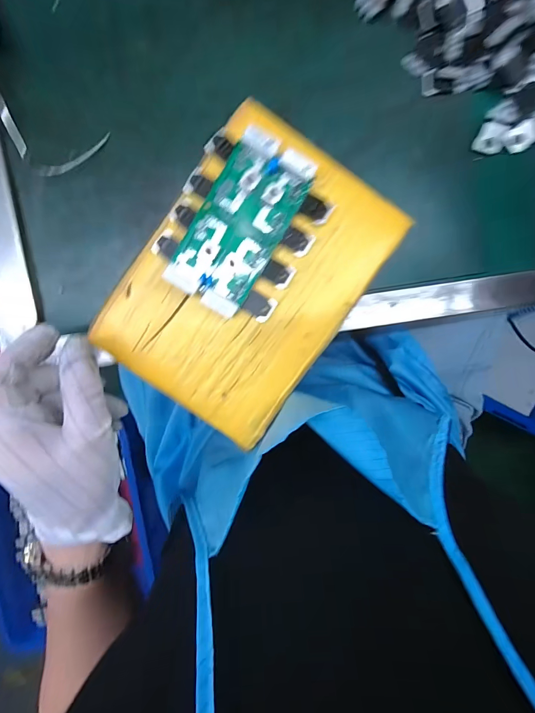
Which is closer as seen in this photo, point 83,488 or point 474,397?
point 83,488

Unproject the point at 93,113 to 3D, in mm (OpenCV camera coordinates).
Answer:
(-121, -170, 236)

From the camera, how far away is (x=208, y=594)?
16.5cm

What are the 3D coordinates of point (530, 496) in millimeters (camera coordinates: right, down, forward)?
(686, 361, 901)

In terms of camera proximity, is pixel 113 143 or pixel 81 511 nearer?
pixel 81 511

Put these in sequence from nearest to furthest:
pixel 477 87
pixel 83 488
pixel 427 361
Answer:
pixel 83 488, pixel 477 87, pixel 427 361

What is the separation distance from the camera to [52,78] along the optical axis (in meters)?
0.231

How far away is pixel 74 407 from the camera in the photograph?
211 millimetres

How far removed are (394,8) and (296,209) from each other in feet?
0.511

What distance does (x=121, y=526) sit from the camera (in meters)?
0.231

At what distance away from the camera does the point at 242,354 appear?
0.240 meters

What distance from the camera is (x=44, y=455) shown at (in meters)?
0.199

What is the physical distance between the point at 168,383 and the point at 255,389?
0.061 meters

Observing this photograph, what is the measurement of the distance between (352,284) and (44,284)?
22.0 cm

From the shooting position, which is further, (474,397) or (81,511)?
(474,397)

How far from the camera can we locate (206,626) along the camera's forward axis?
0.155 metres

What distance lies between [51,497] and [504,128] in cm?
38.1

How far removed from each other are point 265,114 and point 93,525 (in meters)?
0.291

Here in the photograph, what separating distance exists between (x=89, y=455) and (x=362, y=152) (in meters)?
0.272

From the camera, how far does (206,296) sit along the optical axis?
21.6 centimetres

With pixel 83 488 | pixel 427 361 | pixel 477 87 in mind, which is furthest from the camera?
pixel 427 361

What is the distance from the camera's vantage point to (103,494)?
8.70 inches

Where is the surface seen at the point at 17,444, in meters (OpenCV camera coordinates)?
(-0.140, 0.049, 0.195)
